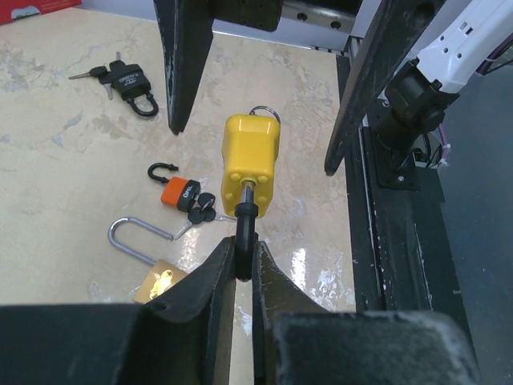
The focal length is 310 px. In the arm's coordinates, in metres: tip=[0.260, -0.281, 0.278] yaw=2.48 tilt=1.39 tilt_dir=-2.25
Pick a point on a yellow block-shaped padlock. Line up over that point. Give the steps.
Yellow block-shaped padlock: pixel (250, 165)
Where the gripper would land: (244, 246)
Offset right in the picture ≈ 0.000 m
Offset up in the picture ≈ 0.029 m
Picture right, in the arm's axes = (cos(yaw), sin(yaw)) = (cos(2.48), sin(2.48)) = (-0.789, 0.614)
Picture up, in the arm's axes = (-sin(yaw), cos(yaw)) = (-0.614, -0.789)
Move = offset right × picture right + offset up × picture up = 0.000 × (-0.789, 0.614) + 0.029 × (-0.614, -0.789) = (-0.018, -0.023) m
Goal = tip + move = (0.260, -0.281) + (-0.018, -0.023) = (0.242, -0.304) m
Distance to move = √((-0.018)² + (-0.023)²) = 0.029 m
Lined up to begin with (within 0.02 m)? 0.029 ≥ 0.02, so no
